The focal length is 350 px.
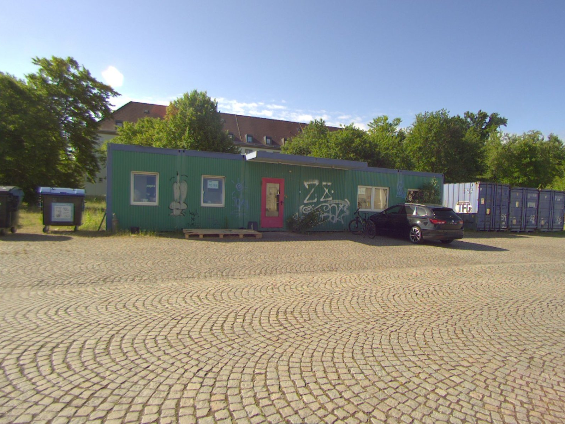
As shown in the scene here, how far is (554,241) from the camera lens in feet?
45.4

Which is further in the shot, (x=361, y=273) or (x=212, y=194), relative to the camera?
(x=212, y=194)

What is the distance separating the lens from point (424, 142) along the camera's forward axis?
140 ft

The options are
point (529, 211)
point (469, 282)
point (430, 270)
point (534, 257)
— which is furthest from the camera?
point (529, 211)

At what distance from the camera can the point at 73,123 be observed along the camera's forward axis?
32485 mm

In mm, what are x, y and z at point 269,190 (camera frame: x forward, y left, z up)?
(18179, 632, 1064)

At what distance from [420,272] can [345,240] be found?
463 cm

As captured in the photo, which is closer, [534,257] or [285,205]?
[534,257]

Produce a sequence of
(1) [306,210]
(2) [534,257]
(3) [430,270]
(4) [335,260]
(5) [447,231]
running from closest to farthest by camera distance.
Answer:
1. (3) [430,270]
2. (4) [335,260]
3. (2) [534,257]
4. (5) [447,231]
5. (1) [306,210]

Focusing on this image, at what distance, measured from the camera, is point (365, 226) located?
45.7 feet

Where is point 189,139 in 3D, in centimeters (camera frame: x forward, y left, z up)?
(3539, 923, 698)

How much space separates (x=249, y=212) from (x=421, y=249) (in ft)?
22.8

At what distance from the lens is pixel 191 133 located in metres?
35.8

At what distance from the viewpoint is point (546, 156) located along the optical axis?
172ft

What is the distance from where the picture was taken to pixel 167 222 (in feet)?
43.4

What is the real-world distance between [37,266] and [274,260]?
15.1ft

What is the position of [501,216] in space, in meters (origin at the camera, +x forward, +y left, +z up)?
(19.49, -12.78, -0.26)

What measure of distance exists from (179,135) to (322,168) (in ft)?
86.8

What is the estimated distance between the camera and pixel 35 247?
8.53m

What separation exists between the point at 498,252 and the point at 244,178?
9.42 metres

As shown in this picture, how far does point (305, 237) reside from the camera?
1197cm

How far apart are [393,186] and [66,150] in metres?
33.6

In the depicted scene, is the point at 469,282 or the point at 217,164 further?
the point at 217,164
